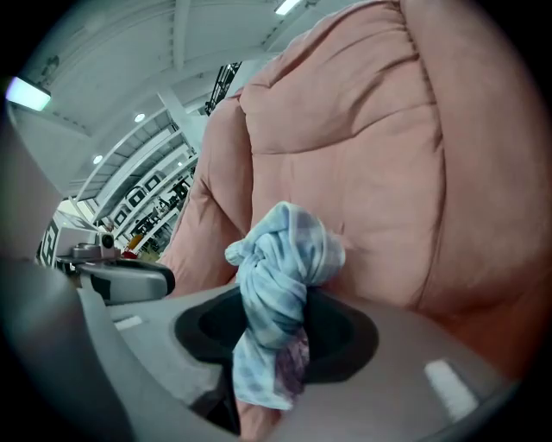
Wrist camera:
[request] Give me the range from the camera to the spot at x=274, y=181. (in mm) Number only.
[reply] 263
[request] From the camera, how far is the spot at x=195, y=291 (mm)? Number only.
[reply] 271
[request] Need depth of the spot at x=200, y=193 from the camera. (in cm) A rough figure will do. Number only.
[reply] 31
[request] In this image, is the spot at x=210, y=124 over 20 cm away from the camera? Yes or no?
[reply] Yes
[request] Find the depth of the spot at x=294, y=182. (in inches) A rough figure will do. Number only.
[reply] 9
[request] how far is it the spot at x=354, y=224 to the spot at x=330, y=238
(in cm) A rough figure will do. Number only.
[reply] 9
